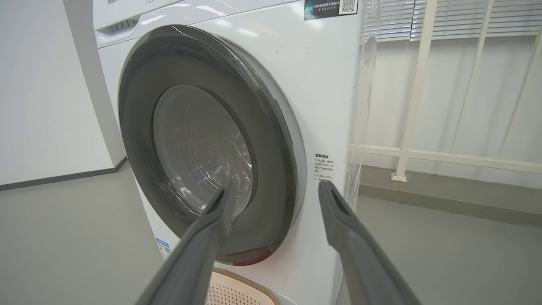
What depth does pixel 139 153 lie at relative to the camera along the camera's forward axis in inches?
21.01

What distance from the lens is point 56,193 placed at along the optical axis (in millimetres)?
1394

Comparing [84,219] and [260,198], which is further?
[84,219]

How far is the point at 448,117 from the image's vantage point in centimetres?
105.2

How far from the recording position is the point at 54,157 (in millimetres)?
1565

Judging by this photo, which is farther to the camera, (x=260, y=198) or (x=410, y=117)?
(x=410, y=117)

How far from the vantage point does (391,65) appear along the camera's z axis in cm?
111.0

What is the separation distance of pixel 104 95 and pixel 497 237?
2557 millimetres

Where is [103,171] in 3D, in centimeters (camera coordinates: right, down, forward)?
(-137.6, 2.8, 170.5)

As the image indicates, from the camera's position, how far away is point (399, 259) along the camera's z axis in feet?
2.491

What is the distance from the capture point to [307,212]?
0.380 meters

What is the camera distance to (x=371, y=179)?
119.8 centimetres

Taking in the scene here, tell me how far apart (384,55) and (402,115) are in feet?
1.117

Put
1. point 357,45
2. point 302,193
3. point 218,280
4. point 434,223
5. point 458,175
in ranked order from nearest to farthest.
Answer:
point 357,45 < point 302,193 < point 218,280 < point 434,223 < point 458,175

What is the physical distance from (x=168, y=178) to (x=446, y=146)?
53.10 inches

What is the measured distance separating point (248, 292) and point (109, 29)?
71.2cm

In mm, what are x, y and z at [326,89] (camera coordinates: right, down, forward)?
(80, -112, 292)

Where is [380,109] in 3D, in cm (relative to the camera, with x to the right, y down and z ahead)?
(64.9, -34.6, 120.2)

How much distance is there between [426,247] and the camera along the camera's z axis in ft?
2.645

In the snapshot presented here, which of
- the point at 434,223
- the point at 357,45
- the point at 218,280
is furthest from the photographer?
the point at 434,223

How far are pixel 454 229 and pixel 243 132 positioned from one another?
1.067 meters

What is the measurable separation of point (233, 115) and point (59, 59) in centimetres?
187.6

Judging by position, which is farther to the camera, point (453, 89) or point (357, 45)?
point (453, 89)
